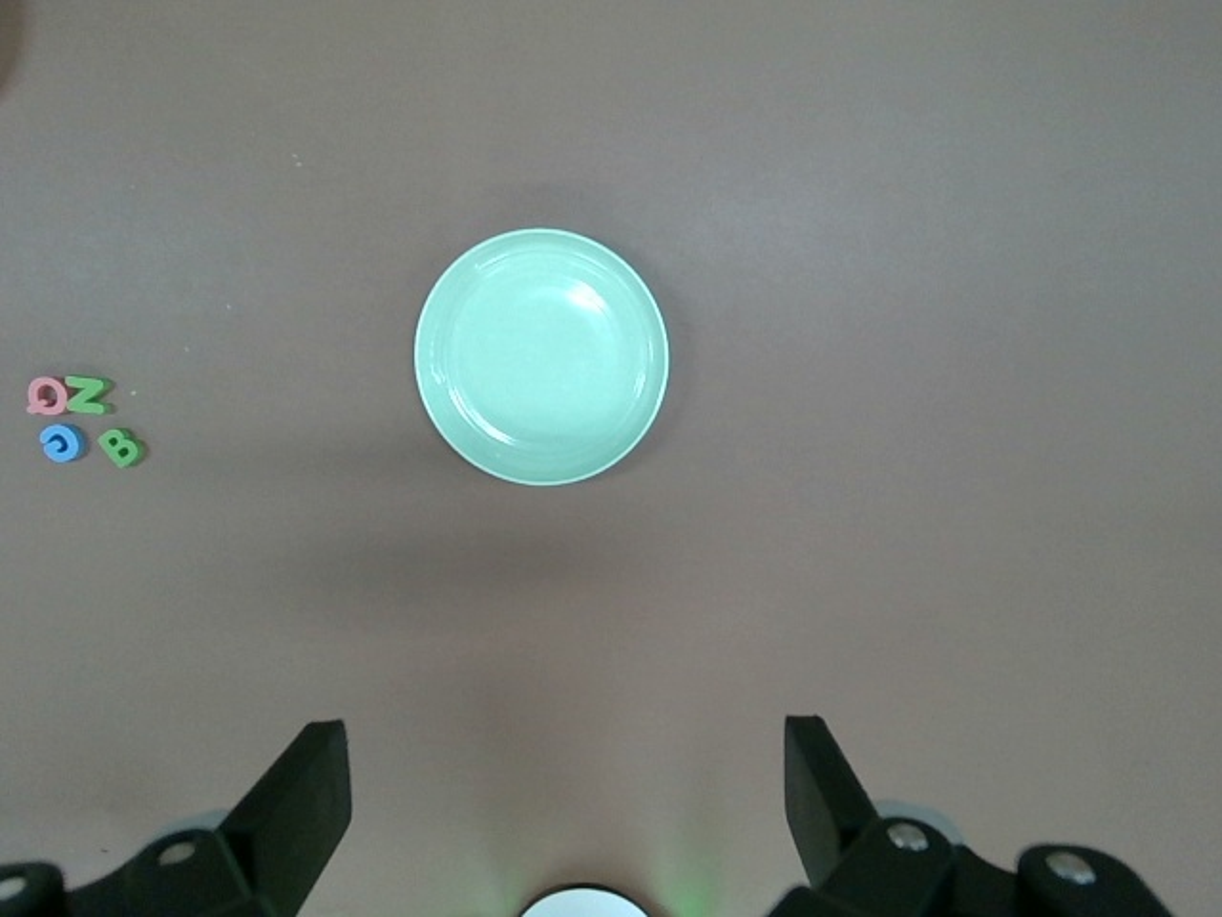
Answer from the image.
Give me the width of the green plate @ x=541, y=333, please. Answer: ~19.7 cm
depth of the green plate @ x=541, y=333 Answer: ~59.1 cm
